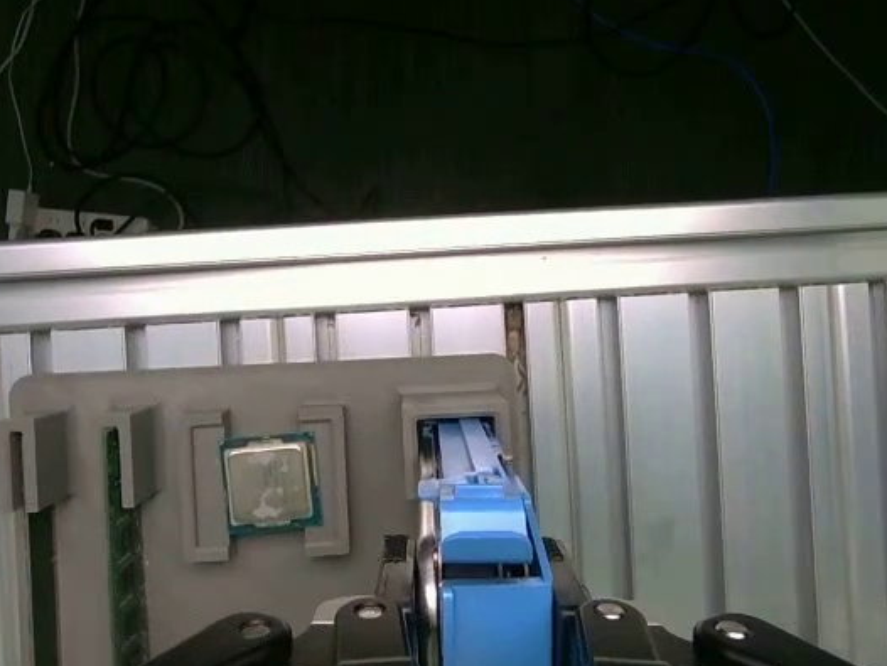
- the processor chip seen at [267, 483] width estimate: 1.4 inches.
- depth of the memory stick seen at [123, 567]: 10.1 inches.
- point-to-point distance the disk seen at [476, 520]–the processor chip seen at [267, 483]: 5.8 inches.
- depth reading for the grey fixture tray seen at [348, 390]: 10.8 inches.
